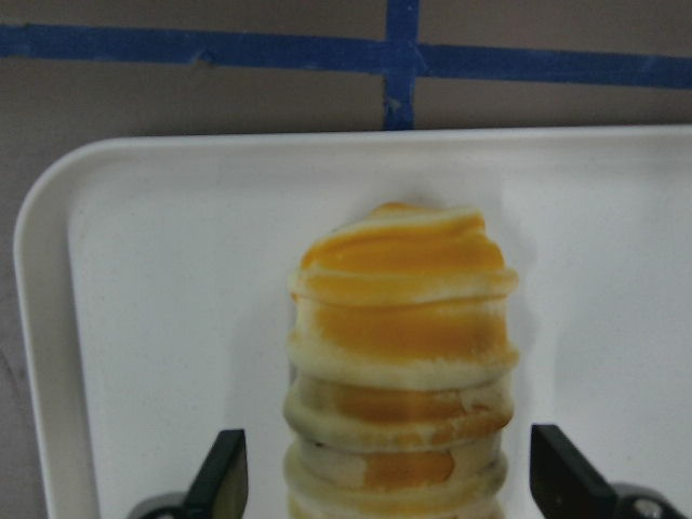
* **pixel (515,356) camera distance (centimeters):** 14.2
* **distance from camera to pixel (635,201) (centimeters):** 16.5
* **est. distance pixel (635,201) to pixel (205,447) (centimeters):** 16.4
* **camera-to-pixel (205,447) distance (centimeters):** 16.9
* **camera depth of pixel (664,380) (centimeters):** 17.5
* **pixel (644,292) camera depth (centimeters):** 17.0
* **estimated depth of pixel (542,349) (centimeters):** 17.1
